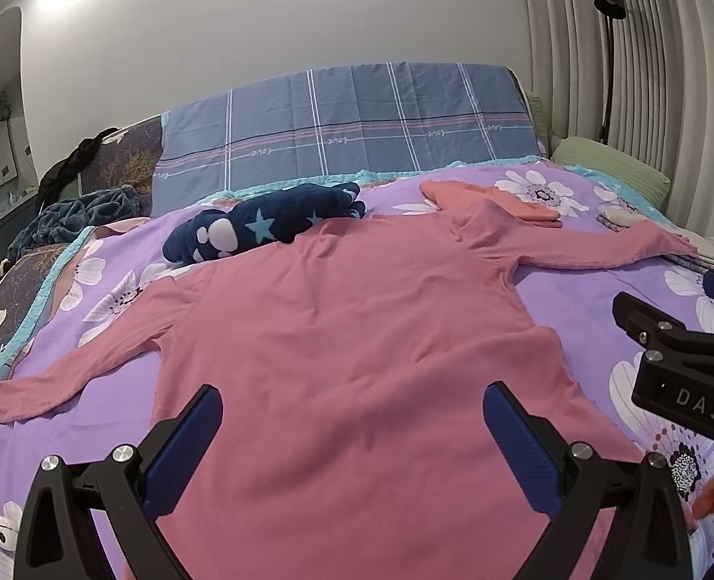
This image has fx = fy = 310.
Is the navy star-patterned garment at pixel (261, 220) less than 38 centimetres away from where the picture was taken? no
what's the real distance the surface at (511, 311) to the purple flowered bedspread at pixel (582, 302)
Report lengths in centimetres. Round it. Write numbers in words. nine centimetres
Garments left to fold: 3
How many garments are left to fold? There are 3 garments left to fold.
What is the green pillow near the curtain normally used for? It is normally used for resting your head or leaning on.
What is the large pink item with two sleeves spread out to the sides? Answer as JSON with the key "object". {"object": "shirt"}
What depth does the camera see the purple flowered bedspread at pixel (582, 302) at (centimetres)? Round it. Write numbers in words. twenty-nine centimetres
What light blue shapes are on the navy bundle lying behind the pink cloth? Light blue stars
how far behind the surface at (477, 494), depth-wise, is the surface at (223, 441) (centimetres)? Round it. Write numbers in words. five centimetres
